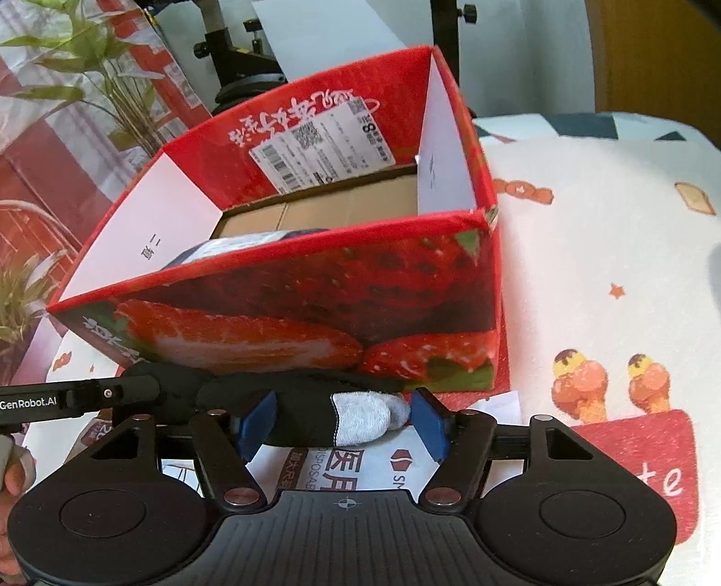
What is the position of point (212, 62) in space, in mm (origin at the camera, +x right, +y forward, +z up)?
(-412, 754, 677)

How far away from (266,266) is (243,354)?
7.7cm

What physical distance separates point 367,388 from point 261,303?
7.3cm

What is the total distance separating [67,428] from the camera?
290 mm

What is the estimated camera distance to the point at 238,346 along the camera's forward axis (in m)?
0.17

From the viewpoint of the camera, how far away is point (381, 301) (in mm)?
122

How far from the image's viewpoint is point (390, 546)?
42 millimetres

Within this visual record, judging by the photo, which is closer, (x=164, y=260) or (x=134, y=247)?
(x=134, y=247)

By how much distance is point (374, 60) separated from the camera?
23.8cm

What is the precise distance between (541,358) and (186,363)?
22.5 cm

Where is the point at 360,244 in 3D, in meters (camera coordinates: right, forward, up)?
(0.000, 0.101, 0.014)

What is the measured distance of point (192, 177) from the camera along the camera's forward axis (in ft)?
1.16

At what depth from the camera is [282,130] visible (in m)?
0.30

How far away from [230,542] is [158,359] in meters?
0.21

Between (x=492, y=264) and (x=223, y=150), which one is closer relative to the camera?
(x=492, y=264)

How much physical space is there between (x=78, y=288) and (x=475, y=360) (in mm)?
304

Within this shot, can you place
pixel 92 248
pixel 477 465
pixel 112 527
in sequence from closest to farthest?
pixel 112 527, pixel 477 465, pixel 92 248

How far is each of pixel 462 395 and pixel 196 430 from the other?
151 mm

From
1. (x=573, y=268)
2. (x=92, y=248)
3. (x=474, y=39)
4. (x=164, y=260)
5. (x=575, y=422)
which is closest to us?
(x=575, y=422)

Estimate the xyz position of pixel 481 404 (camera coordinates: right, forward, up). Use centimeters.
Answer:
(6.9, 17.9, -6.2)

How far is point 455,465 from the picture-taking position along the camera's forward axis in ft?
0.21

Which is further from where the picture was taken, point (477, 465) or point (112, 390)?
point (112, 390)

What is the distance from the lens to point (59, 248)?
0.43 metres
